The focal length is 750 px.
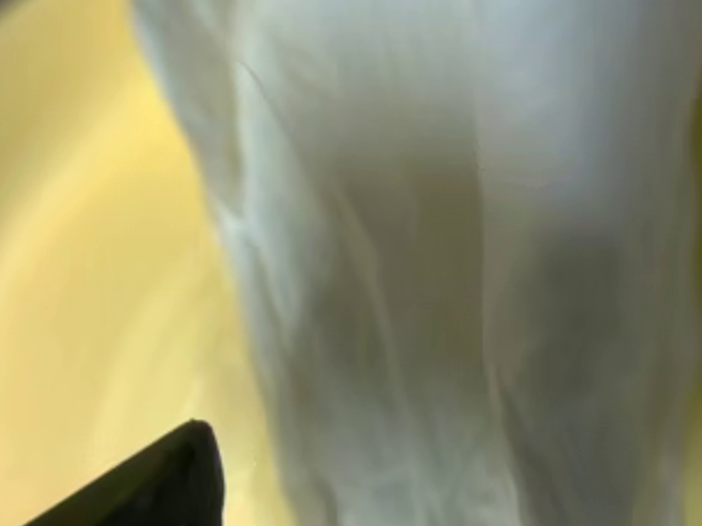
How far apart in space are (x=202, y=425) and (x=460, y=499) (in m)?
0.044

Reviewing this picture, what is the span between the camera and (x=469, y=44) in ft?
0.368

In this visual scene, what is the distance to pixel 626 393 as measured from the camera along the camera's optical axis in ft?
0.372

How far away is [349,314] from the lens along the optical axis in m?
0.119

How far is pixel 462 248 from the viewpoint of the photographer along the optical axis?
116 mm

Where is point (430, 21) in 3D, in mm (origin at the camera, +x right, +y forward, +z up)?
(12, 113, 37)

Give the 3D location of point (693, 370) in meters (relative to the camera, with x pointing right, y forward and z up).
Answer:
(0.054, 0.113, -0.017)

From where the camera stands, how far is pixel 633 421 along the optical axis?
11.4 centimetres

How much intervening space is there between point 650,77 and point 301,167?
2.17 inches

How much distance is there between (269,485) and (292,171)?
0.166 ft

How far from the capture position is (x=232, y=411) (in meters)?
0.126

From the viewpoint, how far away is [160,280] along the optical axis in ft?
0.409

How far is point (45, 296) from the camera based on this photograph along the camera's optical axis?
0.414 feet

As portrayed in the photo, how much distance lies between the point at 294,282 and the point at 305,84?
0.030m

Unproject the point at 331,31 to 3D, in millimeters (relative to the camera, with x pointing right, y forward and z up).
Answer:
(-3, 114, 35)

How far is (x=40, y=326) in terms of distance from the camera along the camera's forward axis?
12.7 cm

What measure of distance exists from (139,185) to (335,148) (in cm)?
3.1

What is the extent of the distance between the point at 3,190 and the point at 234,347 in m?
0.040
